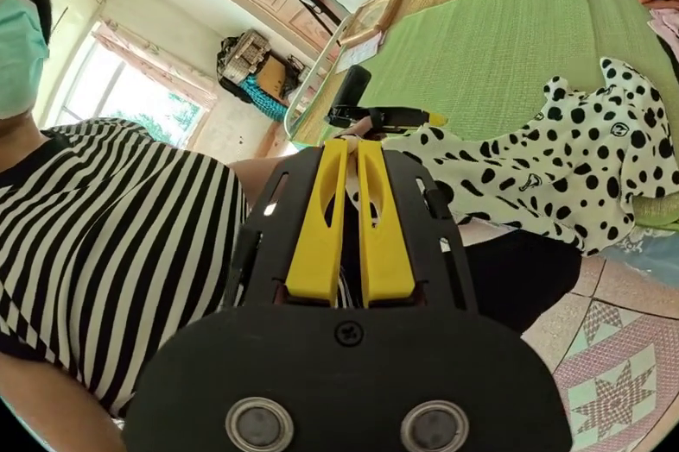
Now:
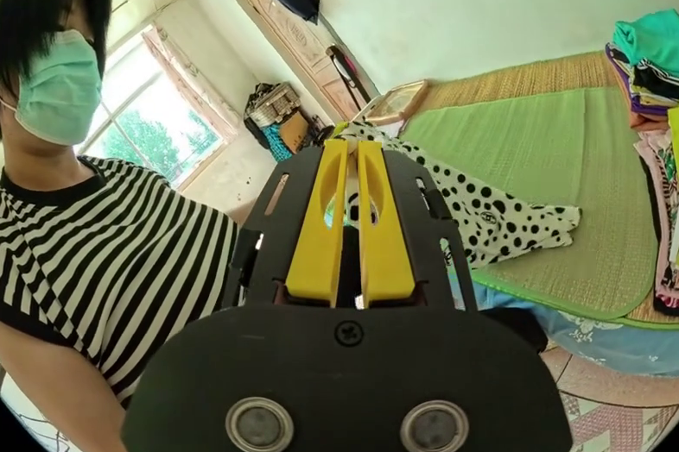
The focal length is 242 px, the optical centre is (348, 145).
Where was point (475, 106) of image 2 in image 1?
[457, 1]
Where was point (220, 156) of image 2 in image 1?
[206, 125]
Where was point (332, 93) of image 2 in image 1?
[300, 27]
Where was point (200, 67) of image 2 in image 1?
[160, 43]
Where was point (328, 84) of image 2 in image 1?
[294, 19]
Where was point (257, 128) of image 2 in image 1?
[234, 85]
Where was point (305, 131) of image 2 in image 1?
[283, 75]
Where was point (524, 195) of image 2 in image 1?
[536, 86]
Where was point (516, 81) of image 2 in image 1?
out of view
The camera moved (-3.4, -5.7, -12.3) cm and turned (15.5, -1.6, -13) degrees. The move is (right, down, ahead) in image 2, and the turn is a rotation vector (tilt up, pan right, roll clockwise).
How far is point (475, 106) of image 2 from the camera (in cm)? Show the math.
Match in image 1: (457, 1)
Lens distortion: too large to triangulate
Estimated depth ≈ 118.0 cm
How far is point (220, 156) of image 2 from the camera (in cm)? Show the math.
Match in image 1: (206, 125)
Lens distortion: too large to triangulate
Estimated depth ≈ 382.6 cm
